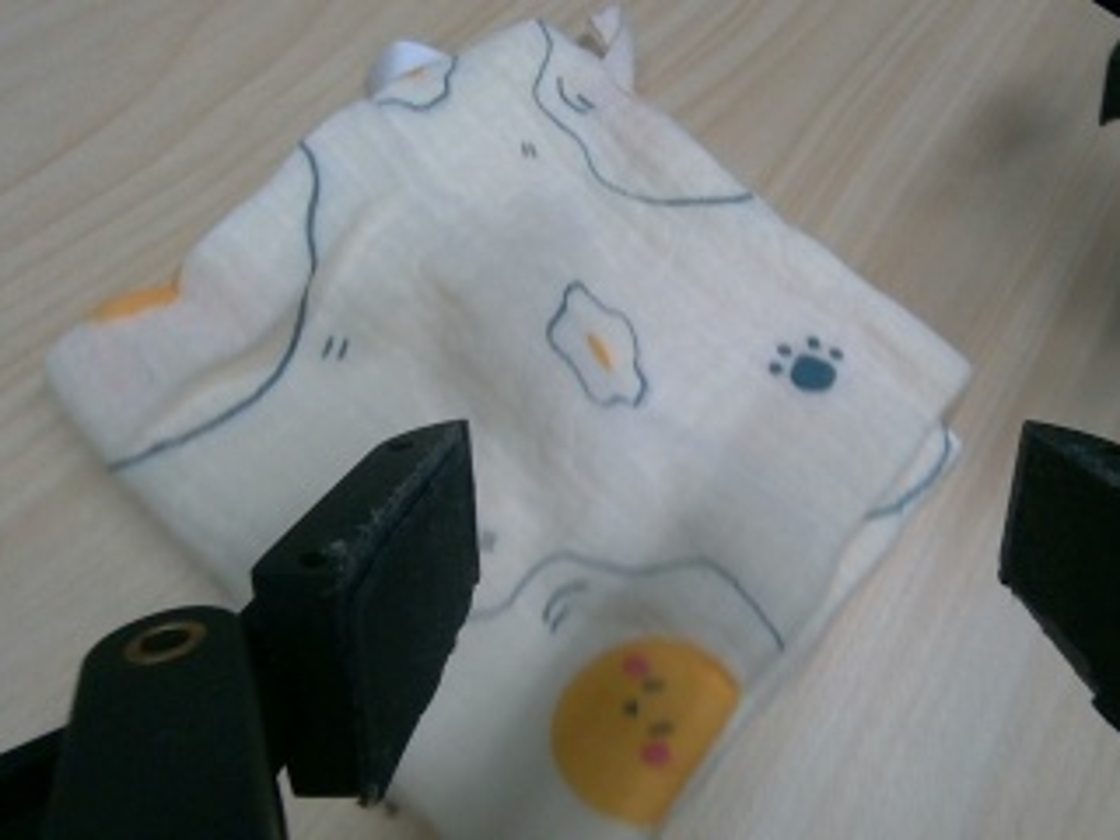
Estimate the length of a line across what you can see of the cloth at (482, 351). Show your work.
True size ~ 15.0 cm
Opposite edges: (303, 144), (772, 687)
Size in pixels = sqrt((772 - 303)**2 + (687 - 144)**2) = 718 px
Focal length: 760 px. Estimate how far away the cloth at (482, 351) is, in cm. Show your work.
Depth = focal length * true size / size in pixels = 760 * 15.0 / 718 = 15.9 cm
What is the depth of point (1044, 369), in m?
0.213
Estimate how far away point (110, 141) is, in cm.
18.0
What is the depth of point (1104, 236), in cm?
24.2
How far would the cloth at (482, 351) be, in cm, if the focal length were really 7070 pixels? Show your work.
Depth = focal length * true size / size in pixels = 7070 * 15.0 / 718 = 147.7 cm
